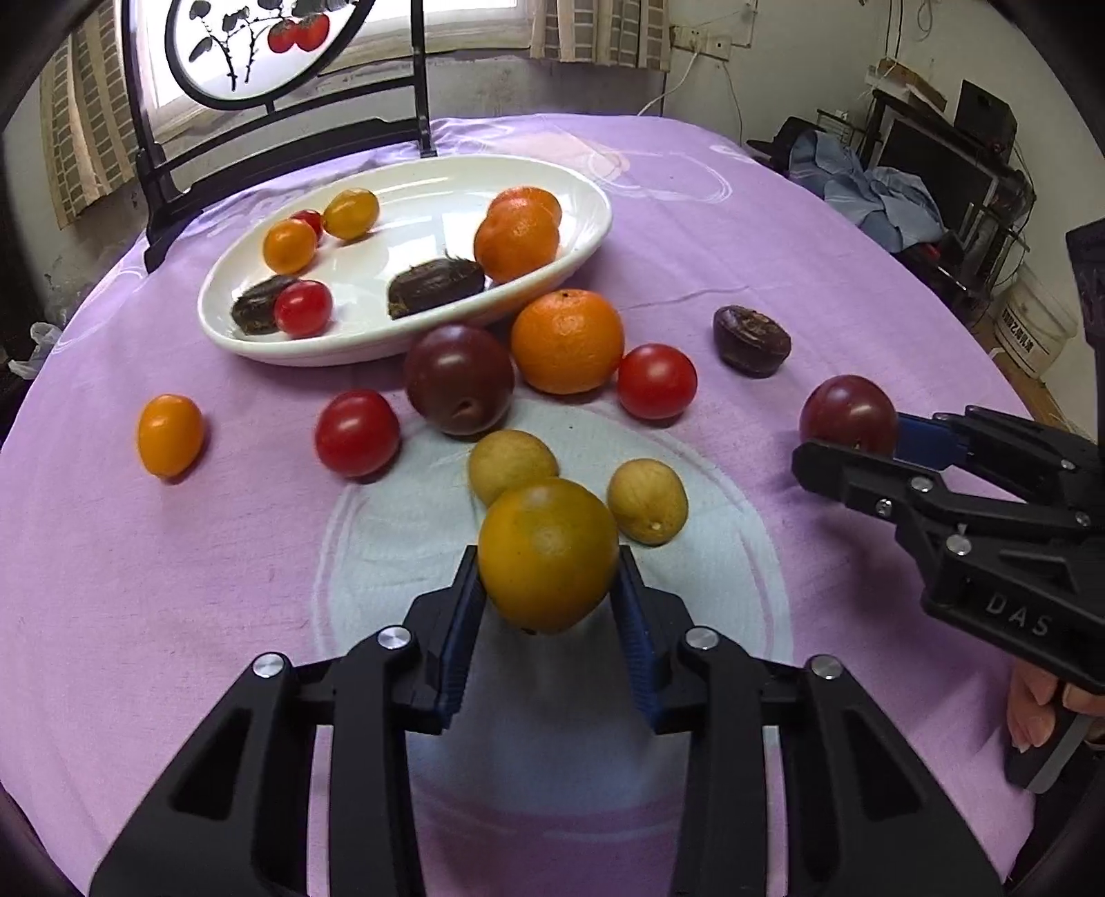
need width of the dark plum seen at x=459, y=378
Answer in a sentence. For the dark plum seen at x=459, y=378, the width is 0.039 m.
At what distance from the camera does the brown wrinkled fruit seen at x=751, y=340 appear? Answer in a sentence. The estimated depth of the brown wrinkled fruit seen at x=751, y=340 from the camera is 0.173 m.
How far are the big yellow-orange fruit seen at x=545, y=552 and the dark plum seen at x=459, y=378 from each other? Answer in a sentence. The dark plum seen at x=459, y=378 lies at a distance from the big yellow-orange fruit seen at x=545, y=552 of about 0.070 m.
